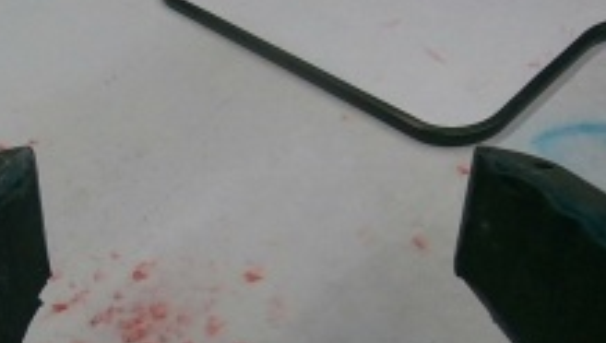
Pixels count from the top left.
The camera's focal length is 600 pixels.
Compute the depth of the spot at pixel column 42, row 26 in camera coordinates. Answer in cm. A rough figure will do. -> 25 centimeters
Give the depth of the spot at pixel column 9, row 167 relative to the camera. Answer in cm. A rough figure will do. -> 9 centimeters
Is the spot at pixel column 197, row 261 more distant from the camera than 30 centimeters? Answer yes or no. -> no
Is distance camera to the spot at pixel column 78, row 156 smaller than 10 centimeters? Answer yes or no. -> no
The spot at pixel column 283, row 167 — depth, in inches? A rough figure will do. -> 7 inches
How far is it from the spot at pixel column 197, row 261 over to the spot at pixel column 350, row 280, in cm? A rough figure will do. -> 4 centimeters
